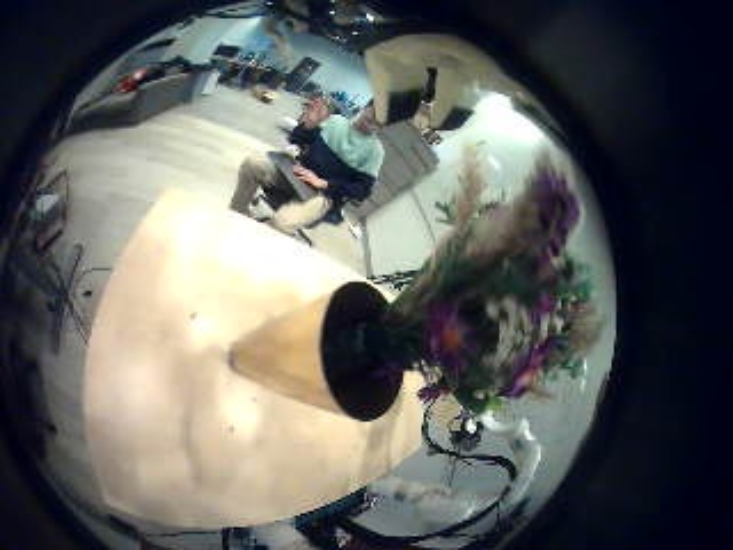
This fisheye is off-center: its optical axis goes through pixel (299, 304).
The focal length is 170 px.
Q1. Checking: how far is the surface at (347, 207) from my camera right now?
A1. Roughly 2.044 metres.

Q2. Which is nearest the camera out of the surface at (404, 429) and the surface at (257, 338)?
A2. The surface at (257, 338), I think.

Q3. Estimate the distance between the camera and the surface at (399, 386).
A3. The depth is 0.122 metres.

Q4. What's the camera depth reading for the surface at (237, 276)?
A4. Maybe 0.349 metres.

